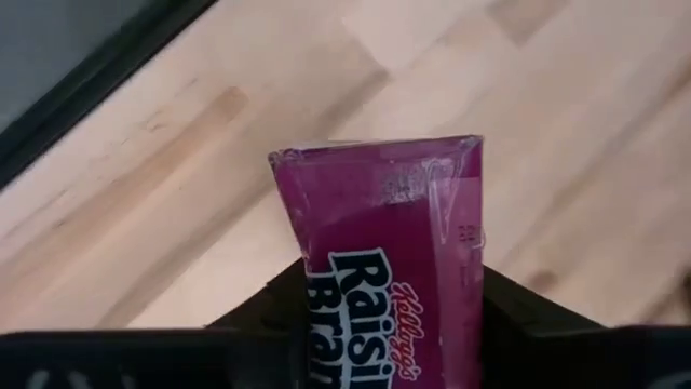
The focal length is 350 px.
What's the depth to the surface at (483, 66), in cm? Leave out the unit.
20.9
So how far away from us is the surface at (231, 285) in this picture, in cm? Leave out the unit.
19.8
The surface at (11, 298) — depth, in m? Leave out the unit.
0.187
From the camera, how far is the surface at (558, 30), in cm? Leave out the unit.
21.3
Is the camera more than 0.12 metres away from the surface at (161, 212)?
Yes
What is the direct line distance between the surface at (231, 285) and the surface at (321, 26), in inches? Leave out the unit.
6.1
